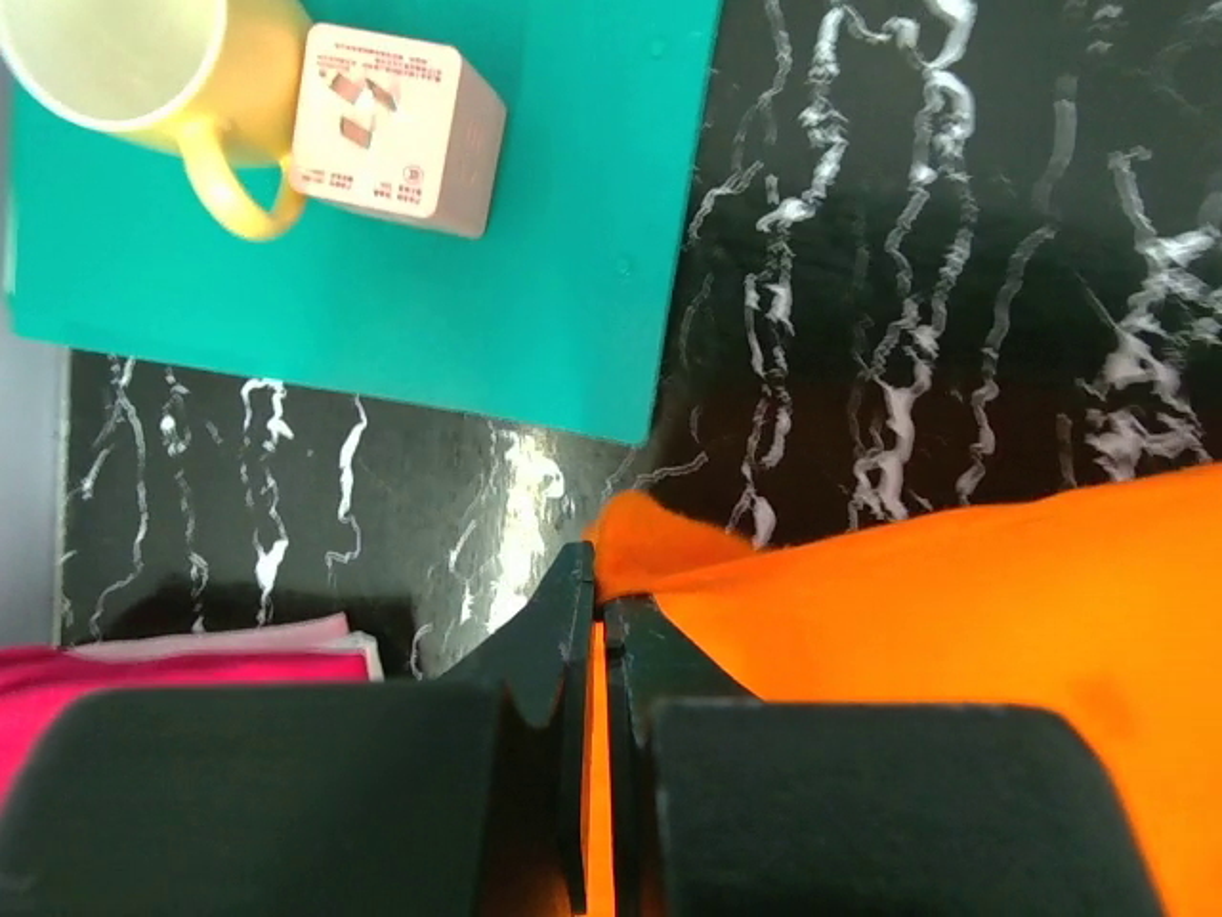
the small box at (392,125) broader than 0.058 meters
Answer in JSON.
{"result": true}
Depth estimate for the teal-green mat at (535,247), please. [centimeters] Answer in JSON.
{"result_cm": 32.6}
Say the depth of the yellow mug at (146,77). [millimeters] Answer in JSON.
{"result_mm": 246}
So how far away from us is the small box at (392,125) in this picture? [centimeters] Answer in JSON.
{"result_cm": 26.8}
